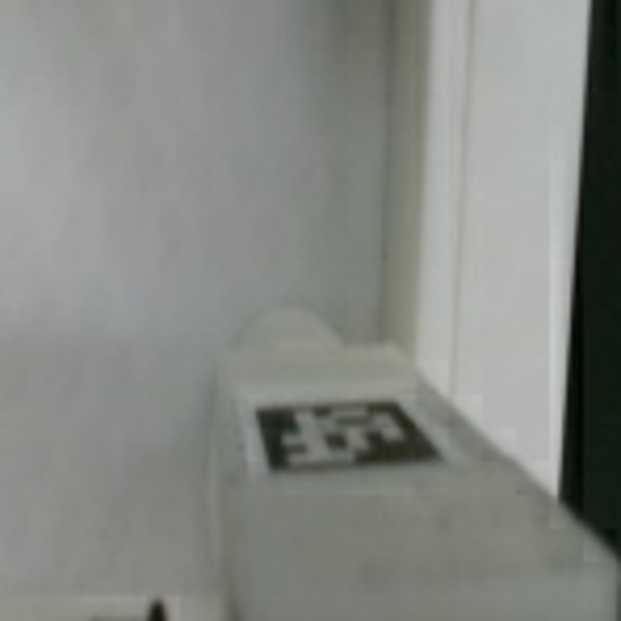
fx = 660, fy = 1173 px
What's the z-distance of the surface at x=44, y=329 from the camera in centimeters? Answer in JSON. Answer: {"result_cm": 13.2}
Quick one: depth of the surface at x=312, y=228 in centimeters? Answer in JSON. Answer: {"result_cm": 13.9}
Estimate depth: the surface at x=362, y=6. In centimeters, please. Answer in JSON. Answer: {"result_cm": 13.6}
How much distance separates the camera from the surface at x=249, y=60 in centimeters? Answer in JSON. Answer: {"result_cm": 13.4}
